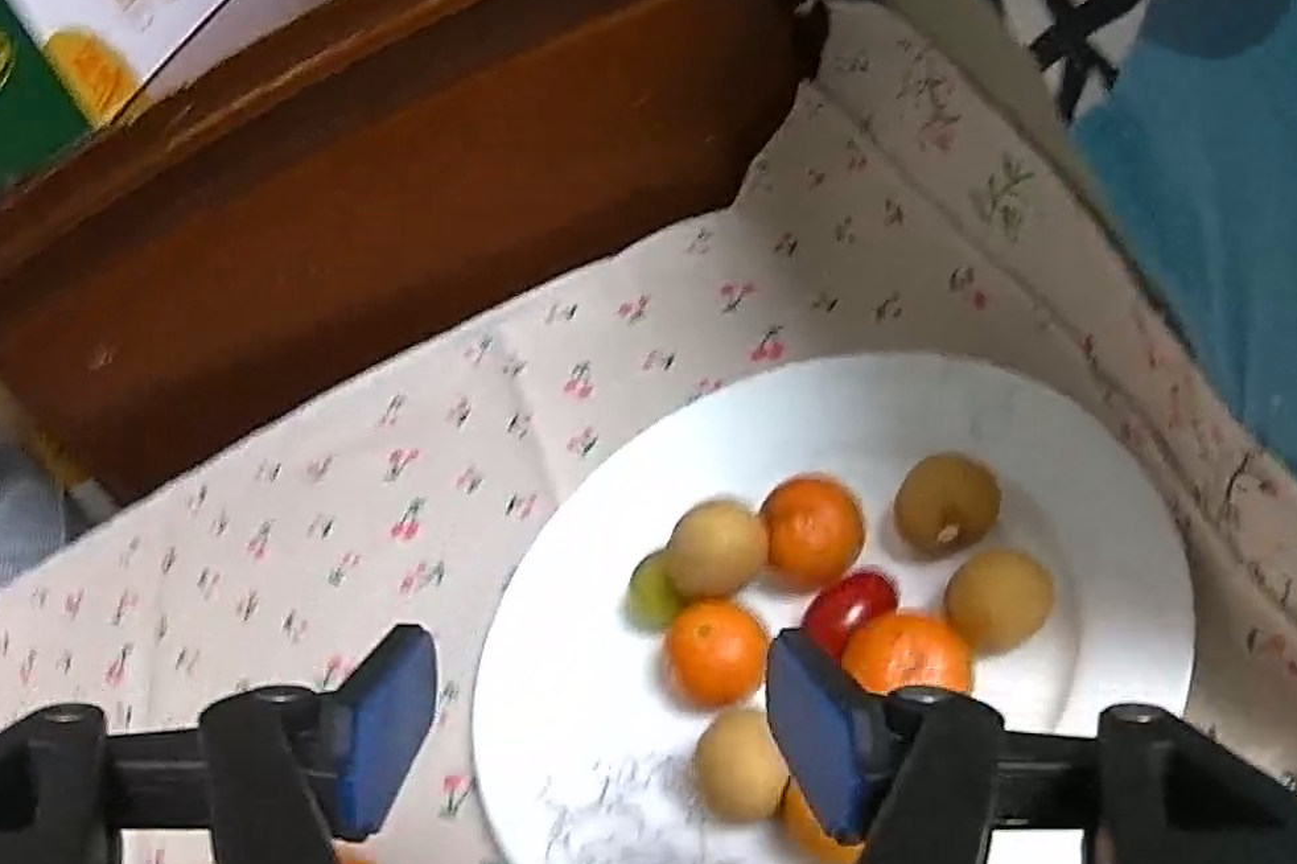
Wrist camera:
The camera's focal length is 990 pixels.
If the green fruit at (649, 599) and the tomato at (861, 592) traded places in a tray, with the green fruit at (649, 599) moving to where the tomato at (861, 592) is, which way in the image would the green fruit at (649, 599) move, right or left?
=> Right.
If the green fruit at (649, 599) tows the tan fruit at (1001, 592) behind it, which way is the pair heading in the image, right or left?
=> Left.
Does the left side of the frame lie nearer to the tomato at (861, 592) than the right side does?
=> No.
To centre the tan fruit at (1001, 592) in view, should the wrist camera pan right or left?
=> Right.
